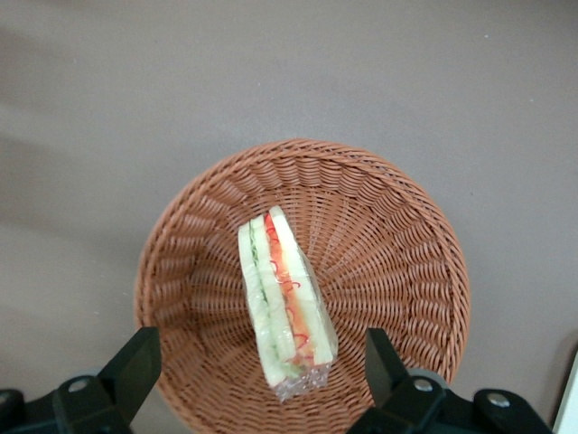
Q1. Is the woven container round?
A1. Yes, the woven container is round.

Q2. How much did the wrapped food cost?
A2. Can't tell from the photo.

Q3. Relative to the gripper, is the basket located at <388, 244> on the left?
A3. no

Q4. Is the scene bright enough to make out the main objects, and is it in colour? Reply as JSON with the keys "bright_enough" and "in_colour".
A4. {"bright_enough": true, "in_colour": true}

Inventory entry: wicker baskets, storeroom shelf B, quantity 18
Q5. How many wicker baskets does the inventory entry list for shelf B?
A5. The entry lists 18 wicker baskets.

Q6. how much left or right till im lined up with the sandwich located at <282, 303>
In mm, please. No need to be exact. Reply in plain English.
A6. 6 mm right, more or less.

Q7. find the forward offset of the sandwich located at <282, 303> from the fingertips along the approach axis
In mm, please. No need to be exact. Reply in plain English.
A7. Estimated 93 mm.

